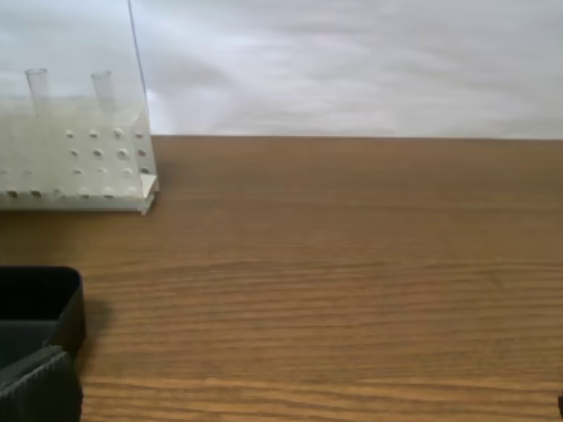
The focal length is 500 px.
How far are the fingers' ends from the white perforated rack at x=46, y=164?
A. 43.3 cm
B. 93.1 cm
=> A
